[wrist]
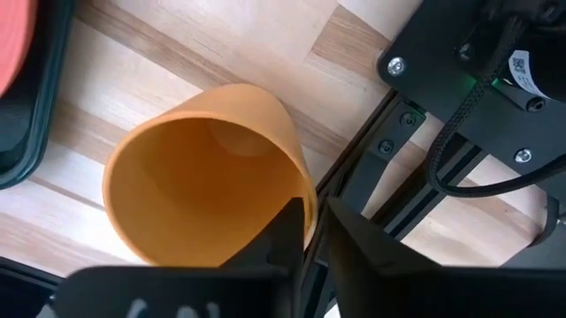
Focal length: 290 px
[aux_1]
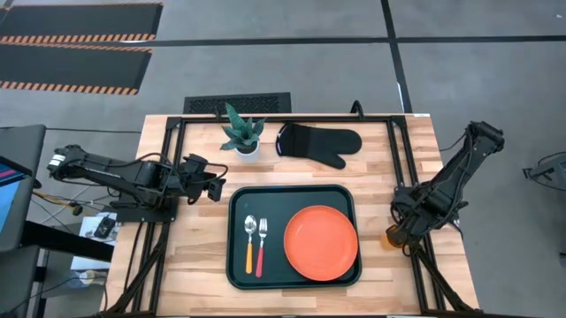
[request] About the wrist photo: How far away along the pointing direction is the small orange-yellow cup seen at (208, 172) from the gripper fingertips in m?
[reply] 0.056 m
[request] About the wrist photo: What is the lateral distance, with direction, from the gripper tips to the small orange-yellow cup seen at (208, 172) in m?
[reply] 0.055 m to the left
